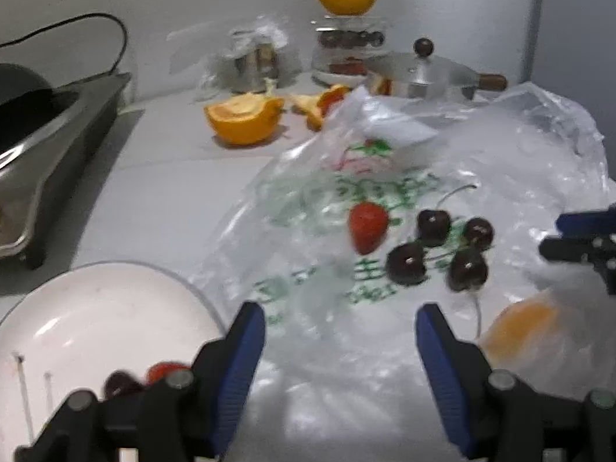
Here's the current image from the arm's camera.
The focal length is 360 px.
Q: Is the strawberry at <367, 218> more likely than the peeled orange segment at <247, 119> to fit entirely within the robot hand?
A: yes
Q: Slicing the image top to bottom at a point between the strawberry at <367, 218> and the peeled orange segment, would the strawberry at <367, 218> be in the left or right half?
A: right
Q: After mirroring the image left-to-right, would the strawberry at <367, 218> sit to the right or left of the peeled orange segment?
A: left
Q: Moving your eyes upward from the bottom of the picture, which do you hit first: the strawberry at <367, 218> or the peeled orange segment?
A: the strawberry
Q: Would you advise leaving a smaller empty area for the peeled orange segment than for the strawberry at <367, 218> on a desk?
A: no
